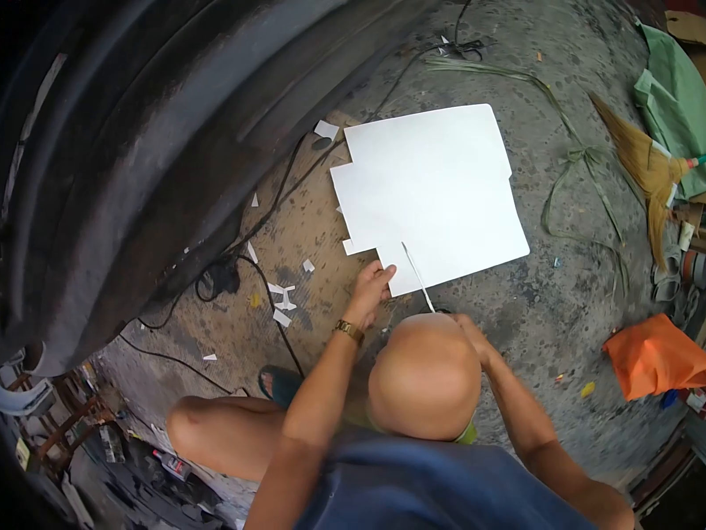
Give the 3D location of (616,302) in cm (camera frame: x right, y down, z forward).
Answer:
(82.8, 11.6, 54.1)

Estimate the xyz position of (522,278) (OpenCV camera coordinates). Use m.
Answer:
(0.417, 0.032, 0.572)

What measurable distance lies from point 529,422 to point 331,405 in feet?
1.030

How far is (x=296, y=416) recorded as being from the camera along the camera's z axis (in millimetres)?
323

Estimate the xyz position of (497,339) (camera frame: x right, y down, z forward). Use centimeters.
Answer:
(37.5, 19.6, 61.5)

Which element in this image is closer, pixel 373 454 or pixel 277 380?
pixel 373 454

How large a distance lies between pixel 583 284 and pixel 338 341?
2.251 ft

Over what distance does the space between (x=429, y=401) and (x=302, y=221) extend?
46.6cm

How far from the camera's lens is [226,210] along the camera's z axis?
47.3cm

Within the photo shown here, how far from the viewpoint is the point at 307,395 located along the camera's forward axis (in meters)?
0.348

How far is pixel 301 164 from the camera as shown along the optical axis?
21.88 inches

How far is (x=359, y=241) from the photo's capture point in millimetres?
513

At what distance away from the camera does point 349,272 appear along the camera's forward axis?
0.600 m

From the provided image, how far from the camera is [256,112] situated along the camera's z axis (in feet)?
0.713

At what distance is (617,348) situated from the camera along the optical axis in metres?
0.522

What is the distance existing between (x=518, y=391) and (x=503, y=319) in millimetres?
282

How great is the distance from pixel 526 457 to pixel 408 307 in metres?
0.416

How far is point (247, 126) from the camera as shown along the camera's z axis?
0.742 feet

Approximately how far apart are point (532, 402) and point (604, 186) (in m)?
0.617

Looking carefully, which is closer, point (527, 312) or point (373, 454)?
point (373, 454)
